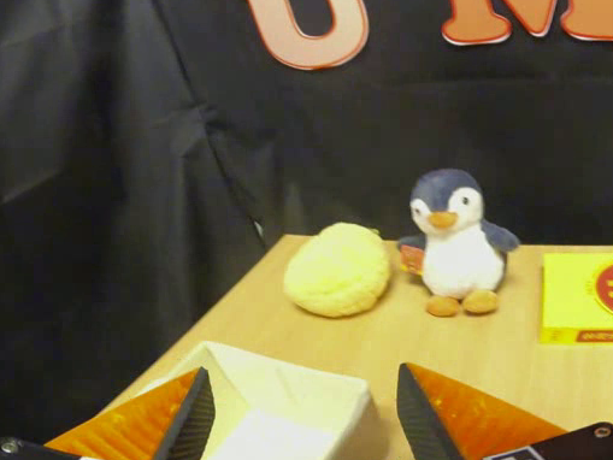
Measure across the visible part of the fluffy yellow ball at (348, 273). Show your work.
Physical size ≈ 15.0 cm
Opposite edges: (292, 257), (389, 285)
Apparent size = sqrt((389 - 292)^2 + (285 - 257)^2) = 101 px
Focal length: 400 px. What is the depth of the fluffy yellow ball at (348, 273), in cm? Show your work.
Distance from the camera = focal length * physical size / apparent size = 400 * 15.0 / 101 = 59.4 cm
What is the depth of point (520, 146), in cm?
62.1
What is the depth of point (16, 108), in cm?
74.2
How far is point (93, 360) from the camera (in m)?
0.907
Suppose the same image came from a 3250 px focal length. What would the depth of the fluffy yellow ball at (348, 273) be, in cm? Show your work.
Distance from the camera = focal length * physical size / apparent size = 3250 * 15.0 / 101 = 482.7 cm
